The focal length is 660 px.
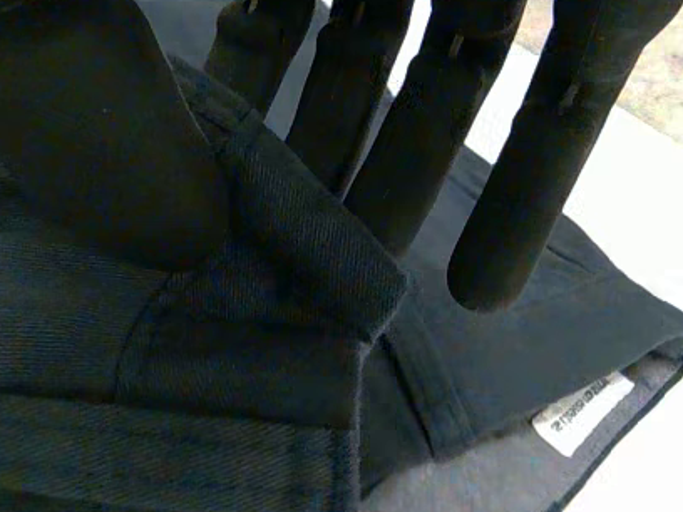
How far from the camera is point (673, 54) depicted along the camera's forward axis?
0.646 metres

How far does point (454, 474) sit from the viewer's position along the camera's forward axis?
0.694 ft

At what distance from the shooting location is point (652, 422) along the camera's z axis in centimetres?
27.7

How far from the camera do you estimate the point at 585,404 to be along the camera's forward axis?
0.259 m

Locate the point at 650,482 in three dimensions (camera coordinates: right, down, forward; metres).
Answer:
(0.114, 0.084, 0.250)

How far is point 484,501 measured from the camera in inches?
8.20

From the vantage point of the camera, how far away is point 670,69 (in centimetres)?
65.2

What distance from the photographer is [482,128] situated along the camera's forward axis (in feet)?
1.517

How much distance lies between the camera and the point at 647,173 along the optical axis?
54.2 cm

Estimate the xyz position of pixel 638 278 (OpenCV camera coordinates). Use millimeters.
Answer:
(163, 13, 378)

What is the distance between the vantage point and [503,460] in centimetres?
22.4

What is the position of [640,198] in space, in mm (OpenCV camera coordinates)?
(209, -40, 485)
